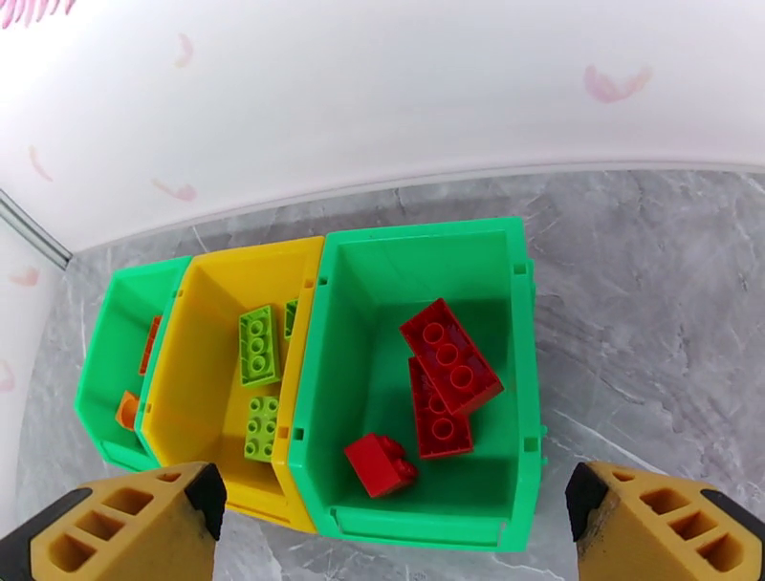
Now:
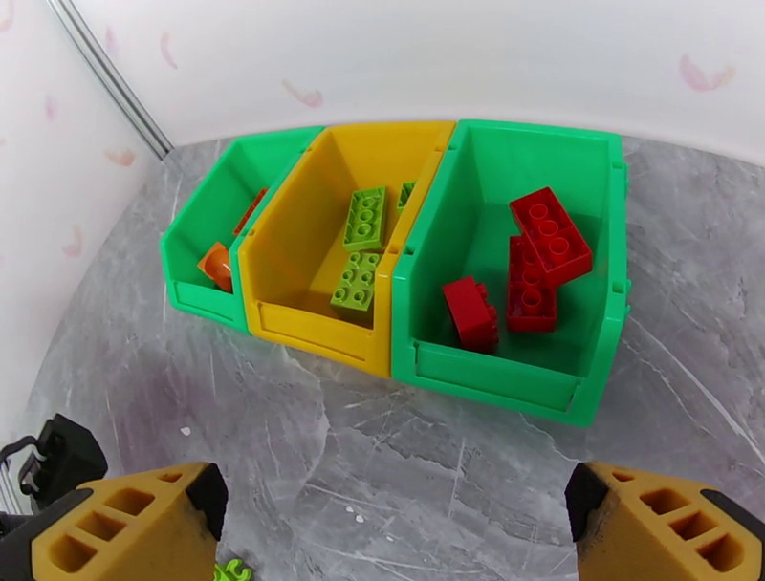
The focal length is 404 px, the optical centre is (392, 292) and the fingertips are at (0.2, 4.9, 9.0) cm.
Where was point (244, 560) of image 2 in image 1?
out of view
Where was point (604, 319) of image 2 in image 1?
[518, 480]
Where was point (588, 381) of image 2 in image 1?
[513, 523]
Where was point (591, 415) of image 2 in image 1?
[524, 541]
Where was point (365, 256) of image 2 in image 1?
[265, 401]
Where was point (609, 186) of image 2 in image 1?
[511, 292]
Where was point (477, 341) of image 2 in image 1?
[394, 491]
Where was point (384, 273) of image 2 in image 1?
[280, 459]
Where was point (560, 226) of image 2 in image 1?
[460, 351]
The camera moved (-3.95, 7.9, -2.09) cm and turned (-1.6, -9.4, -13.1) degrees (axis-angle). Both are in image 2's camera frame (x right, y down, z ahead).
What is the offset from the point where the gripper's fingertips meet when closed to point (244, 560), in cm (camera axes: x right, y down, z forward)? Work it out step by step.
Match in image 1: out of view, so can't triangulate
Estimated depth: about 22.3 cm
Right of the camera: about -10.7 cm
Down from the camera: about 19.4 cm
From the fingertips = (right, down, depth) - fingertips = (-10.7, 19.4, 22.3) - (0.2, 4.9, 9.0) = (-10.9, 14.5, 13.3) cm
Between the fingers? no
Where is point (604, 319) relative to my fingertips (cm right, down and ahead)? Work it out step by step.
Match in image 1: (518, 480)
Lens distortion: too large to triangulate
Estimated depth: about 16.7 cm
Right of the camera: about 9.9 cm
Down from the camera: about 1.3 cm
From the fingertips = (right, down, depth) - fingertips = (9.9, 1.3, 16.7) - (0.2, 4.9, 9.0) = (9.7, -3.6, 7.7) cm
Between the fingers? no
